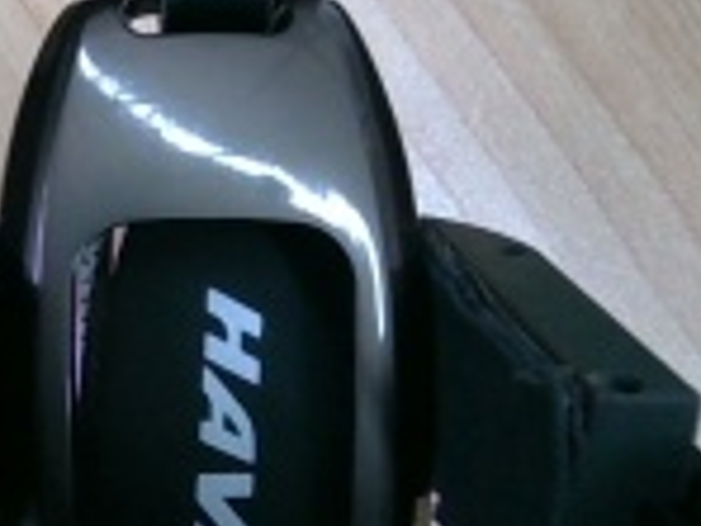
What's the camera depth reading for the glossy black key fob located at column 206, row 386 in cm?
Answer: 9 cm
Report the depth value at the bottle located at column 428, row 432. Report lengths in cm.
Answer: no bottle in this image
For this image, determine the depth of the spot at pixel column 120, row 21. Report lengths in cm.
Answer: 9 cm
